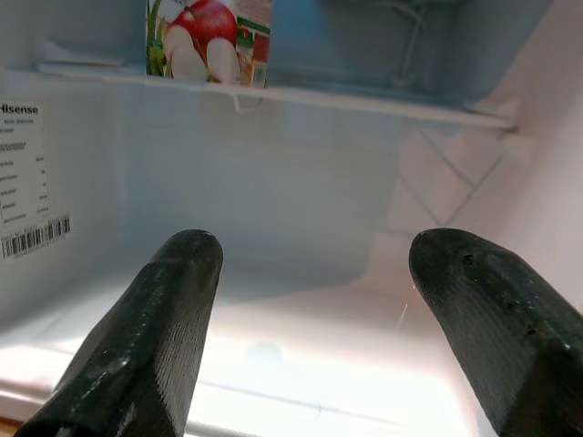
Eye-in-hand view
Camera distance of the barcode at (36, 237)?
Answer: 0.293 m
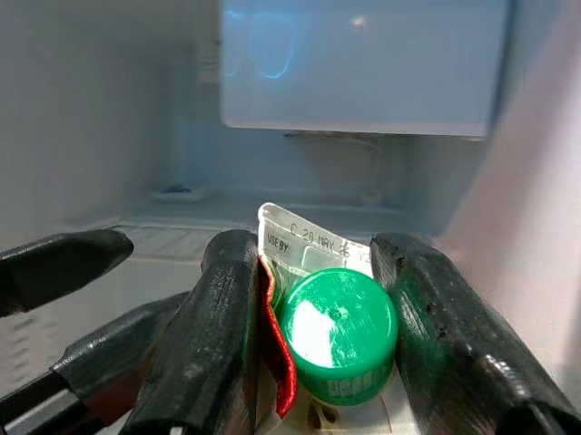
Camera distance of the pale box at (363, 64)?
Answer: 0.221 m
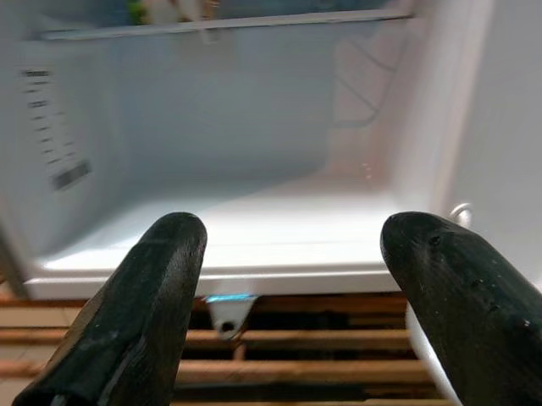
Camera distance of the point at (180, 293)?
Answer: 0.075 m
